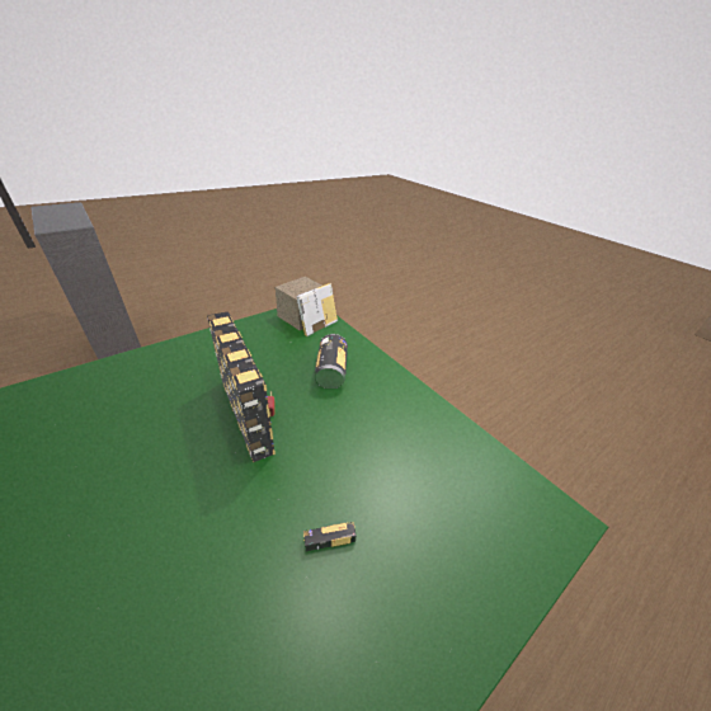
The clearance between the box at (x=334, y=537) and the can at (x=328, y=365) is 29.4 cm.
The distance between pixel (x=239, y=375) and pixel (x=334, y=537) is 27.0 cm.
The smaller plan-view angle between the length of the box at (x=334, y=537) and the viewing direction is 75 degrees.
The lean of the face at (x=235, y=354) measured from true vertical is 90 degrees.
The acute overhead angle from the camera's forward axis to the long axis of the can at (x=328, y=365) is 1 degree.
